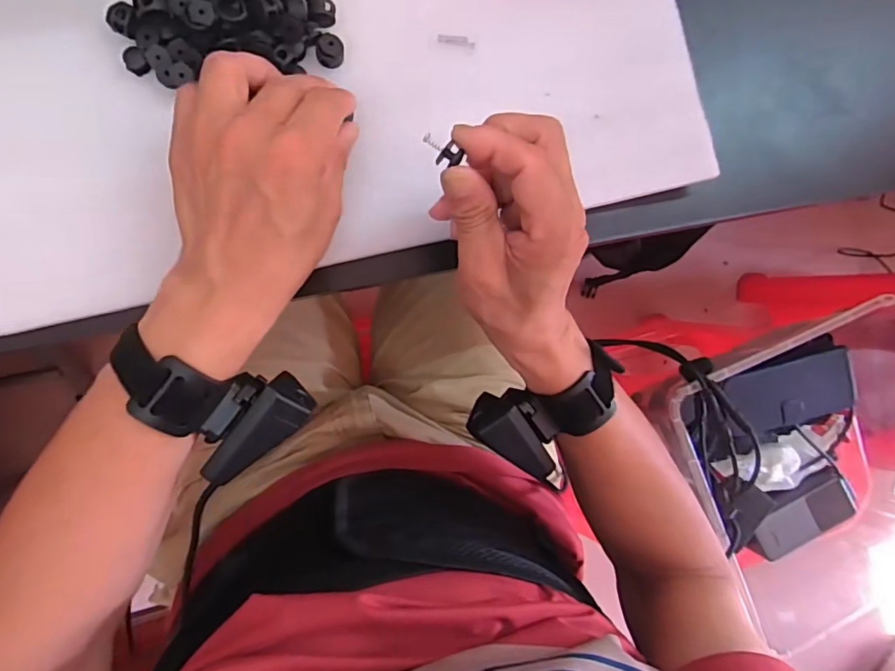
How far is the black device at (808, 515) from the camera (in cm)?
65.3
